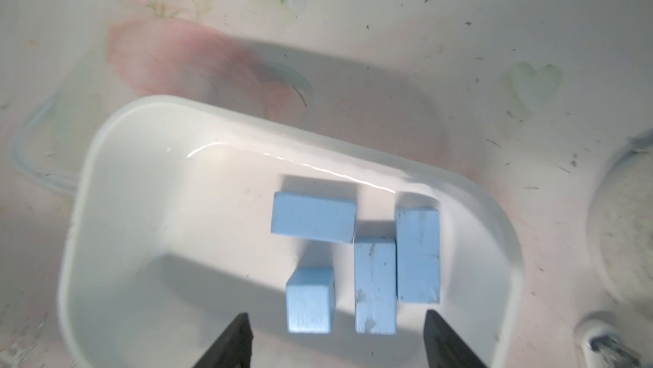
**Question:** Which of the long blue brick at column 416, row 221 or the blue cube at column 311, row 284 would come nearer the other if slid leftward in the camera's view?
a: the blue cube
b: the long blue brick
**Answer:** b

**Question:** To push the long blue brick at column 416, row 221 away from the blue cube at column 311, row 284, should I put my hand on the right or left side of the long blue brick at column 416, row 221, as seen from the camera?
a: left
b: right
**Answer:** a

